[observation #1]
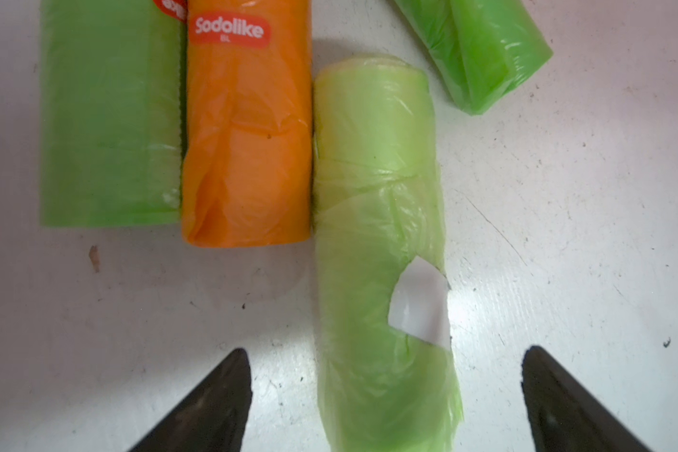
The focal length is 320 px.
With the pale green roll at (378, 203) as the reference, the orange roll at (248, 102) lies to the left in the picture.
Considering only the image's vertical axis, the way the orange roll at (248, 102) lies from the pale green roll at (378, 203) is up.
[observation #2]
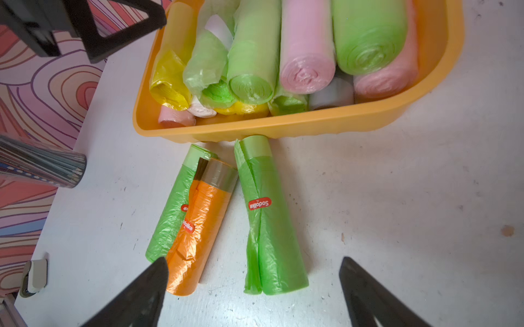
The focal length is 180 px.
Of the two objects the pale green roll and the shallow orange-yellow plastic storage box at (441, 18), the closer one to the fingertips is the pale green roll.
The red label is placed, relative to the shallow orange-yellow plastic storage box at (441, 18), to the left in this shot.
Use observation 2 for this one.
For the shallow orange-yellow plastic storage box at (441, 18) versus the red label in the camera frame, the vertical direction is up.
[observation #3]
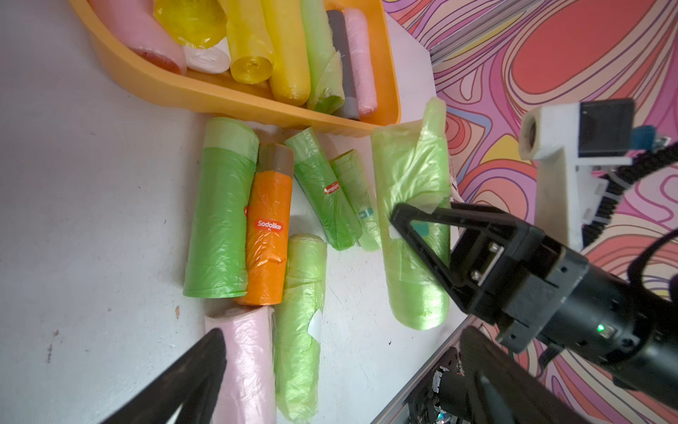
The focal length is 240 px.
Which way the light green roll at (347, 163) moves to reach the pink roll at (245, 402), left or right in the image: left.
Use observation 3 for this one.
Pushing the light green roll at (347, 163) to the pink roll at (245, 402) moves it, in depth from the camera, closer
